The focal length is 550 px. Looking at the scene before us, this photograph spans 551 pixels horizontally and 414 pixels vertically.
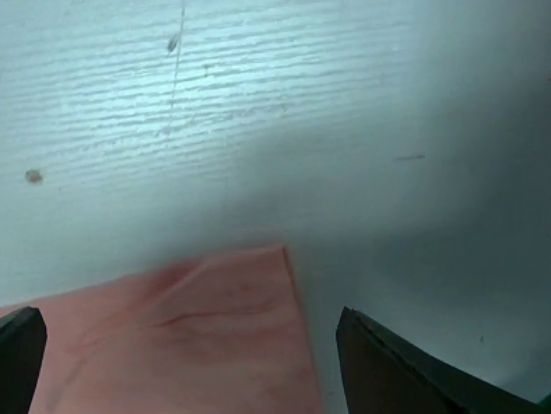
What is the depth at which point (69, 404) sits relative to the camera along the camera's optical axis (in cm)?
21.9

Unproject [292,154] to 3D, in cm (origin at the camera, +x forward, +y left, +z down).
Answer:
(20.8, -0.6, -1.9)

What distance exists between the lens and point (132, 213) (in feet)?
0.686

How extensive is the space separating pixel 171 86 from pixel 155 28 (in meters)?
0.021

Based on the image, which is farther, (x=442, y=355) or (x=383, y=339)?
(x=442, y=355)

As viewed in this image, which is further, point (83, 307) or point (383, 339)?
point (83, 307)

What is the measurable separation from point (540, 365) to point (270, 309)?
108 millimetres

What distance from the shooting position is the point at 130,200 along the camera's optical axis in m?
0.208

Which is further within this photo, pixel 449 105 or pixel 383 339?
pixel 449 105

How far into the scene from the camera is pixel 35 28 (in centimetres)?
19.9

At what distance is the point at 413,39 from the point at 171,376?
0.157m

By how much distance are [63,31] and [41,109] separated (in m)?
0.030

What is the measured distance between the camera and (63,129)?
20.4 cm

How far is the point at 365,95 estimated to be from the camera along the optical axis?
206 millimetres

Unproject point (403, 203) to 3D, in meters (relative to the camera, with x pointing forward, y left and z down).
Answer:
(0.211, -0.047, -0.001)

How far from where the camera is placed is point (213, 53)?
20.2 cm

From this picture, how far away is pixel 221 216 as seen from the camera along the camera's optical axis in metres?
0.210

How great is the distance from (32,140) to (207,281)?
87mm

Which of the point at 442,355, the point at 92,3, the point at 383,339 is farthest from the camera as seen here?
the point at 442,355

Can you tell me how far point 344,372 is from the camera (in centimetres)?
14.5

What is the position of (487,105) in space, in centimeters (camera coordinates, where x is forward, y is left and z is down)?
(20.7, -7.4, -3.5)

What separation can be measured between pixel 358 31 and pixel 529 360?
0.465 ft

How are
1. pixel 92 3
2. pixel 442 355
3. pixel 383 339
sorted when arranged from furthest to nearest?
pixel 442 355
pixel 92 3
pixel 383 339
